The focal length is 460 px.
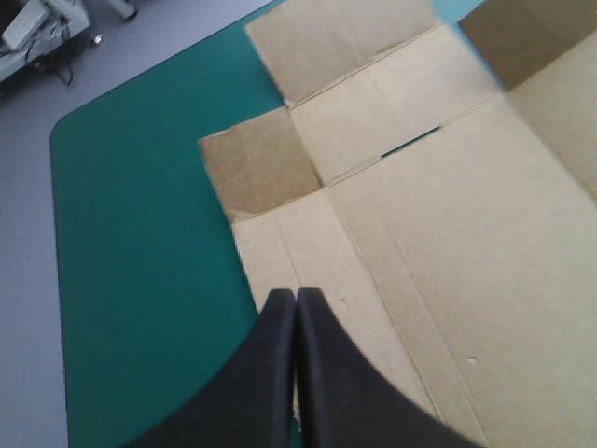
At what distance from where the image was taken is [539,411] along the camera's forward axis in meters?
0.31

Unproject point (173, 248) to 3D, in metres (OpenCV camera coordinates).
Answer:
(-0.123, 0.049, 0.471)

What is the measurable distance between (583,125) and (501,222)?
0.324 ft

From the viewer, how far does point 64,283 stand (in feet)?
1.67

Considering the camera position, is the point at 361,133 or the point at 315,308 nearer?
the point at 315,308

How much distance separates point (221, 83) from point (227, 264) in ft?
0.71

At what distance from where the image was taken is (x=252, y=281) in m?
0.42

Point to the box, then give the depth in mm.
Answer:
(438, 233), 378 mm

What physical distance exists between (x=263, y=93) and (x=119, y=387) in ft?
1.07

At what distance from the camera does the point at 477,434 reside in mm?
319

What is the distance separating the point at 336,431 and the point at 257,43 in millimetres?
511

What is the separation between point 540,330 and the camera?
32.7cm

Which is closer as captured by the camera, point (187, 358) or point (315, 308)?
point (315, 308)

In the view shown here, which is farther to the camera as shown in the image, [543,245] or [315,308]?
[543,245]

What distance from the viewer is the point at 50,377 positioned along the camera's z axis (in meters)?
0.48

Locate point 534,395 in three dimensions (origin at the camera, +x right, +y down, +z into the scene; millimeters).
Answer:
(162, 132, 315)

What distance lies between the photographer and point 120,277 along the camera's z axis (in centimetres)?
48.3

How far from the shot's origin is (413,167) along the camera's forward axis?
406 millimetres
